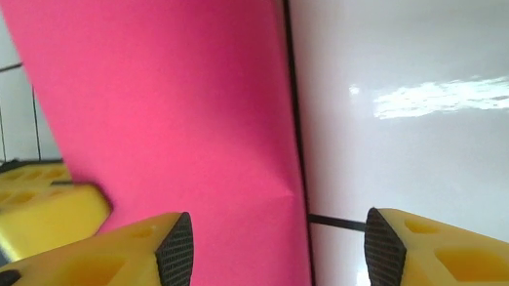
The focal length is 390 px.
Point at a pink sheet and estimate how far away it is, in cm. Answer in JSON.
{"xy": [139, 18], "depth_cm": 13.4}
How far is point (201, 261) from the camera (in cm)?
15.9
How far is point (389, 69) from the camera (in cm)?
14.2
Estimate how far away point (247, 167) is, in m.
0.151
